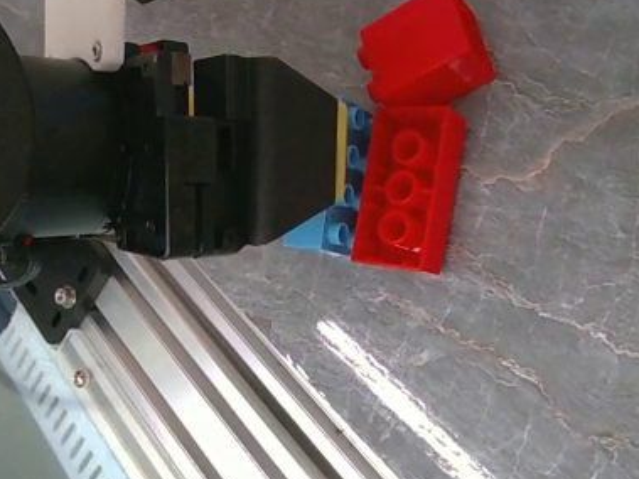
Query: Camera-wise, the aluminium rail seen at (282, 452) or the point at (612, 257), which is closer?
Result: That would be the point at (612, 257).
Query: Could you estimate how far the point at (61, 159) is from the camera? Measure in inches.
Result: The point at (61, 159) sits about 7.1 in away.
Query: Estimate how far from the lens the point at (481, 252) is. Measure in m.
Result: Looks like 0.266 m.
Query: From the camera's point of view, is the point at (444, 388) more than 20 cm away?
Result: yes
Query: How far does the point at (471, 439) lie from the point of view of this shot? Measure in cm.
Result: 25.6 cm, roughly.
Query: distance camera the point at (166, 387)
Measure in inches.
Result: About 13.6 in from the camera.
